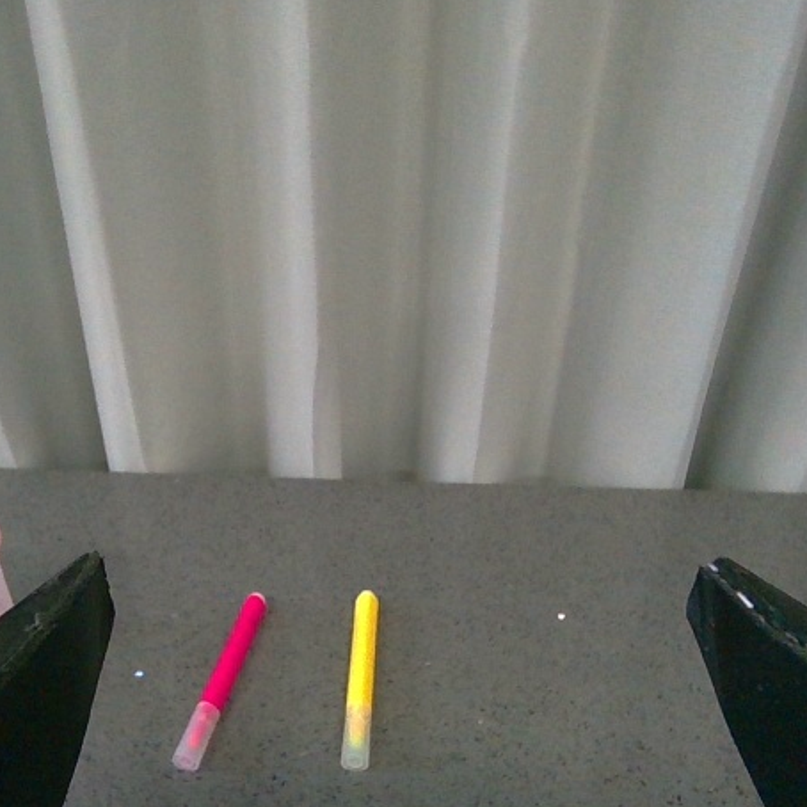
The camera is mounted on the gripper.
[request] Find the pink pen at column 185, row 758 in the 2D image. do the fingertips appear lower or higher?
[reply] higher
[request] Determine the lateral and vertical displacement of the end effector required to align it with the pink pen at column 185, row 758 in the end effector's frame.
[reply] 3.6 in to the left, 11.5 in down
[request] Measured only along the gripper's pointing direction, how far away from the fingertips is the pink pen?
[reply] 6.7 in
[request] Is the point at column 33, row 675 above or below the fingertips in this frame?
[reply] below
